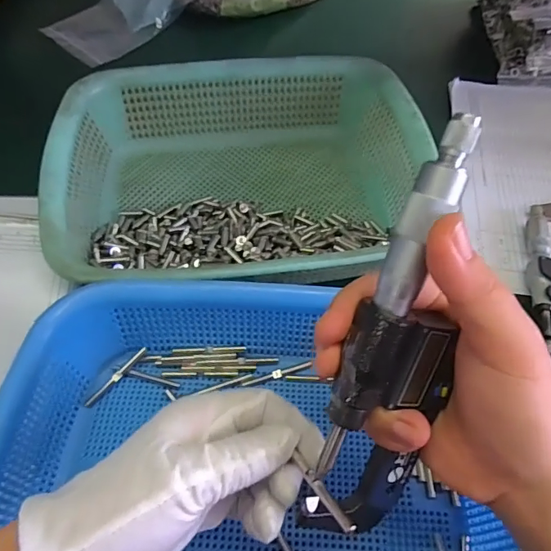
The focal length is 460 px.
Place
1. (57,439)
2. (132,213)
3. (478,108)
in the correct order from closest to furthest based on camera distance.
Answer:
(57,439) < (132,213) < (478,108)

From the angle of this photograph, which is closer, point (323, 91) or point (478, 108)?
point (323, 91)

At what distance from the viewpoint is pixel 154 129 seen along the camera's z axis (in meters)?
0.461

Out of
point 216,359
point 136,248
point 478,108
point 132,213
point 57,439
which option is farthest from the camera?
point 478,108

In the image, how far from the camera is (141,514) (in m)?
0.174

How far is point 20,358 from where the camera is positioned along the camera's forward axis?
26.8 centimetres

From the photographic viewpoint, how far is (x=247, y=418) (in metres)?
0.220

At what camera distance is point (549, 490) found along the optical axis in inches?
6.80

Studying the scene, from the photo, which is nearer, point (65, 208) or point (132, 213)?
point (65, 208)

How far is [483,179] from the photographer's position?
46.0 cm

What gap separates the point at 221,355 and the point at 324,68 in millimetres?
276

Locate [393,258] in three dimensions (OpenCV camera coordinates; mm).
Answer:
(44, -6, 173)

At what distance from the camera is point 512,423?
0.548ft

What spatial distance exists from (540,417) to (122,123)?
0.408m

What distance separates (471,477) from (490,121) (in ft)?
1.408

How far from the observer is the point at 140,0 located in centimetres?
62.1

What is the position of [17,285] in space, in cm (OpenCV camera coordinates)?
(-18.3, 0.7, 32.8)

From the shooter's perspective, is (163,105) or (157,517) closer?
(157,517)

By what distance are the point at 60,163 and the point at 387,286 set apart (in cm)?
29.1

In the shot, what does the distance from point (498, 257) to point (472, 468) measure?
26.2cm

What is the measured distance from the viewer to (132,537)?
17.4 centimetres

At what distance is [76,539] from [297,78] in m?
0.398

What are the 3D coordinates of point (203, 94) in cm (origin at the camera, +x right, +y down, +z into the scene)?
(-7.0, -17.4, 44.4)
